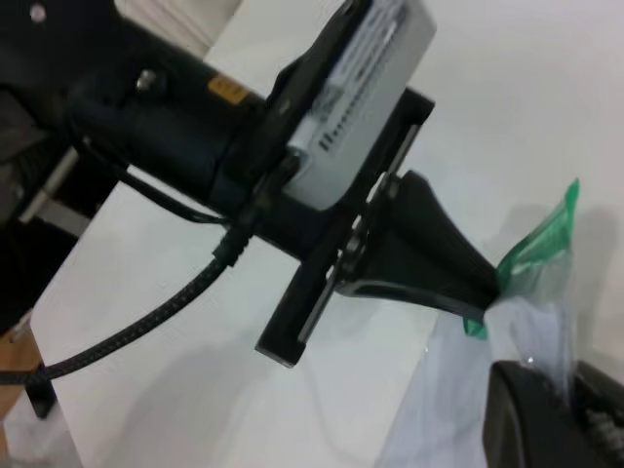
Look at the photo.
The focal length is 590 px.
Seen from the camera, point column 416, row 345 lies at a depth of 0.393 m.
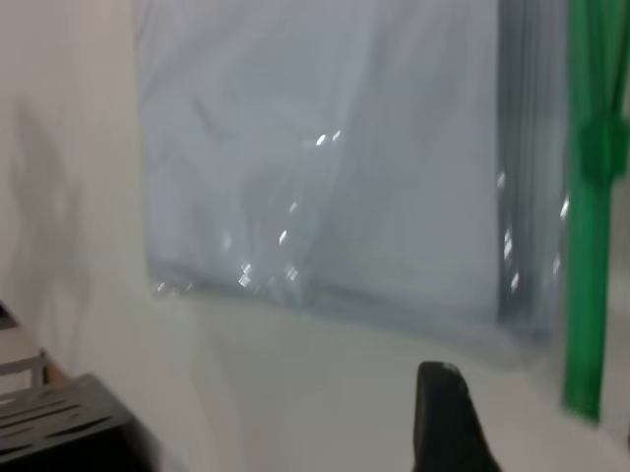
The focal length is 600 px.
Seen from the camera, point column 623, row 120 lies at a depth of 0.130 m.
